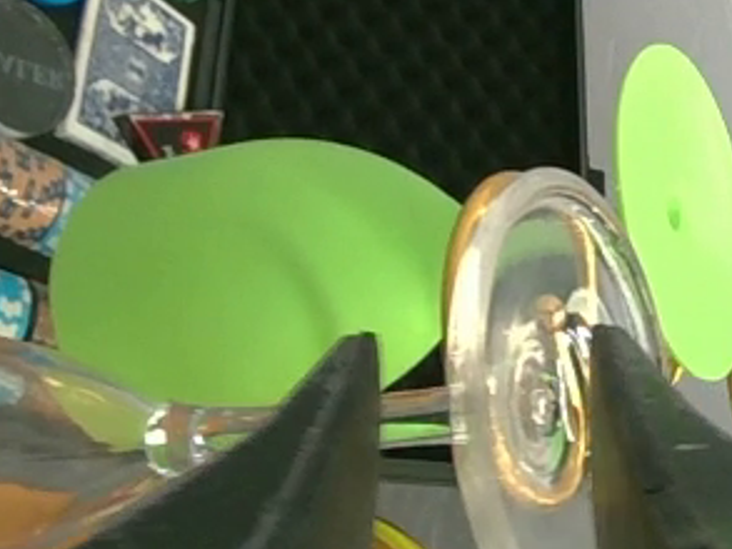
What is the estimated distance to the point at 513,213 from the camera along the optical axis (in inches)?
5.82

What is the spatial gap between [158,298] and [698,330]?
0.134m

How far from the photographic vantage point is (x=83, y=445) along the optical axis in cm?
20.0

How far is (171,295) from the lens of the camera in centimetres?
27.9

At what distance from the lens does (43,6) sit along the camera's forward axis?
1.552ft

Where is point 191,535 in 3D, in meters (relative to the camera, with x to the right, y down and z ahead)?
(-0.012, 0.018, 0.079)

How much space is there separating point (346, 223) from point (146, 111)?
0.883ft

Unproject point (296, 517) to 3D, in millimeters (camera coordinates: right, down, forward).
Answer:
(-5, 18, 83)

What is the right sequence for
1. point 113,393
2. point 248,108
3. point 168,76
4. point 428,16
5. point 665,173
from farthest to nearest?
point 428,16, point 248,108, point 168,76, point 665,173, point 113,393

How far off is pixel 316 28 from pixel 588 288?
0.465 meters

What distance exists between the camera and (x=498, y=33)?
63.4 centimetres

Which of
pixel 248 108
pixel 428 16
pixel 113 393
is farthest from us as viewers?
pixel 428 16

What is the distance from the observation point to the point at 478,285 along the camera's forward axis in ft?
0.460

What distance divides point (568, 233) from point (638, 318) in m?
0.028

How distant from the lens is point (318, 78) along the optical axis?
597mm

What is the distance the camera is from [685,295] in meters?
0.230

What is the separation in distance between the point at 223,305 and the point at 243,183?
31 millimetres

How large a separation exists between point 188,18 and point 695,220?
372 millimetres

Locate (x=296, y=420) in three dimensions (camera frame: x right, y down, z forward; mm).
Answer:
(-6, 14, 106)

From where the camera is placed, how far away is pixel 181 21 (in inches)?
21.22

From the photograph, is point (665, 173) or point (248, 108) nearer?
point (665, 173)
